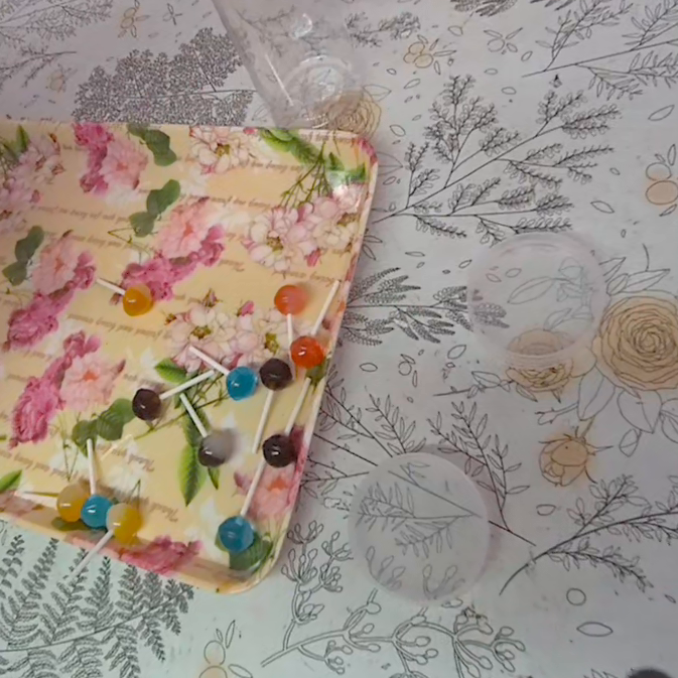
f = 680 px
> Suppose the planner mirrors the frame horizontally. Which side, right or left, holds the flowered tray @ [76, 209]?
A) left
B) right
B
> Which way should I slide the picture under the crop box to centre the flowered tray @ [76, 209], left or right?
A) right
B) left
A
